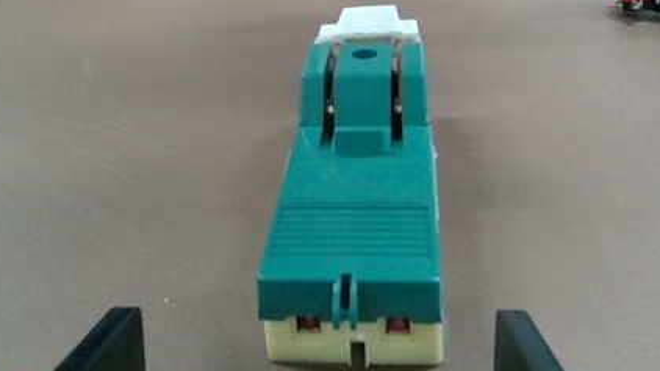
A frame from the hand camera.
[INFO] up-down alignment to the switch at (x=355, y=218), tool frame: 0.036 meters up.
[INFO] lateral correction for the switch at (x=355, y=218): 0.010 meters to the right.
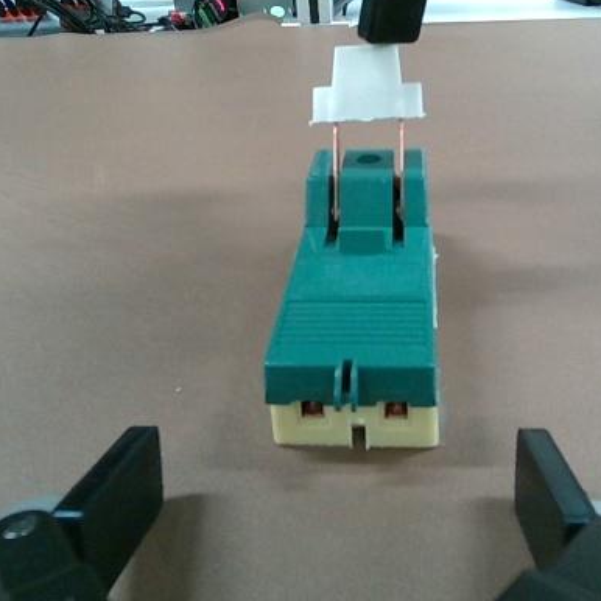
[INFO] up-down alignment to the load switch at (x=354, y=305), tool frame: 0.042 meters up.
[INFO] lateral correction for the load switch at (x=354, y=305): 0.004 meters to the right.
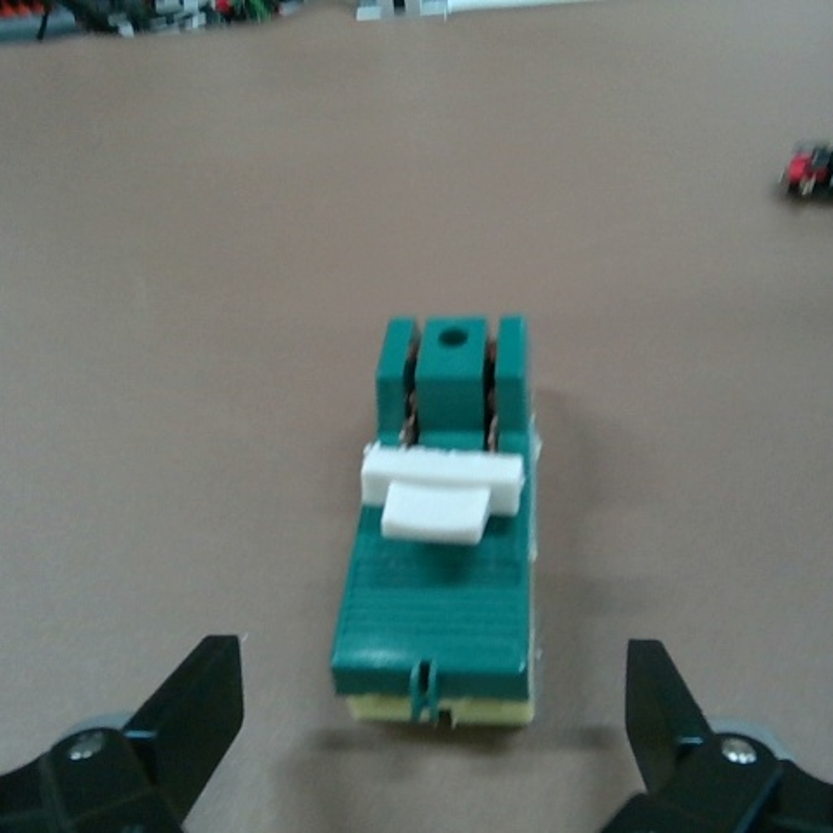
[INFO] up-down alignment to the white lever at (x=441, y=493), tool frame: 0.047 meters up.
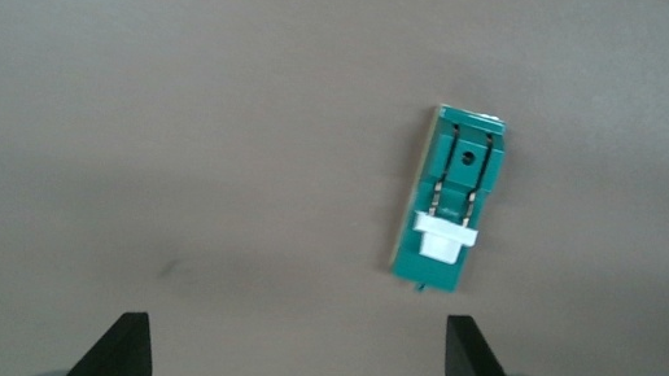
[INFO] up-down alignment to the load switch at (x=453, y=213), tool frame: 0.010 meters up.
